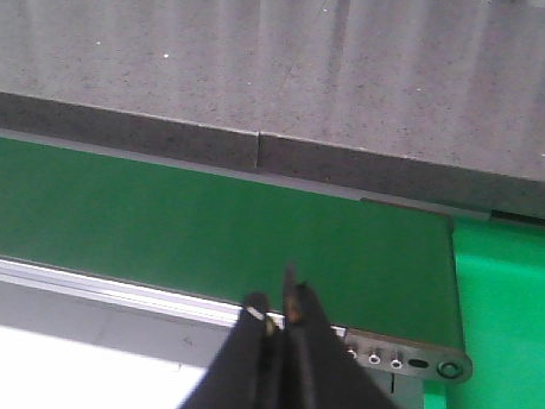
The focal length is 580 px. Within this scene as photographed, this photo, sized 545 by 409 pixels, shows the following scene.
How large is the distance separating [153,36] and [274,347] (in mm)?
697

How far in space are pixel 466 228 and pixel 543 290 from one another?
0.084 meters

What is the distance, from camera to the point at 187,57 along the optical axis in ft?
2.230

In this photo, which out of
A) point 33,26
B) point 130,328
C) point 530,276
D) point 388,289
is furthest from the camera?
point 33,26

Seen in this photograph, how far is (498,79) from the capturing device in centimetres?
70.8

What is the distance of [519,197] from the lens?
523mm

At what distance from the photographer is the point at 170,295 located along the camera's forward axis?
0.397 meters

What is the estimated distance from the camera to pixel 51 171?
1.641ft

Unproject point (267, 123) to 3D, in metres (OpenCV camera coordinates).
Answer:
(-0.005, -0.078, 0.559)

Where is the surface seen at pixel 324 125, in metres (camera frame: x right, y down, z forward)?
(0.051, -0.077, 0.564)

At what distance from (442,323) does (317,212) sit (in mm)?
137

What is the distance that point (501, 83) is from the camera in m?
0.694

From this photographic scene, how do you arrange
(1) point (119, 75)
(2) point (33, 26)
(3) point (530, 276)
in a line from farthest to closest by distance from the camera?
1. (2) point (33, 26)
2. (1) point (119, 75)
3. (3) point (530, 276)

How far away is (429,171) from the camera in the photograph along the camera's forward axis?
1.733 ft

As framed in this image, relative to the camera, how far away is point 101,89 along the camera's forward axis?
58.7 centimetres

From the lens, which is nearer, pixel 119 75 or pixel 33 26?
pixel 119 75

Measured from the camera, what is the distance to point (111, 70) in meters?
0.628

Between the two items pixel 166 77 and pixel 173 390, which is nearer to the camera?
pixel 173 390

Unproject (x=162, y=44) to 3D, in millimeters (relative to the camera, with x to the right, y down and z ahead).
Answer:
(-136, -196, 710)

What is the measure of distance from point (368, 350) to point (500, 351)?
0.489ft

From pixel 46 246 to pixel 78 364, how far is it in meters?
0.088

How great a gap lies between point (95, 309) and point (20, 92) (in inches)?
9.38

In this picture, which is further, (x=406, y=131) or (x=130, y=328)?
(x=406, y=131)
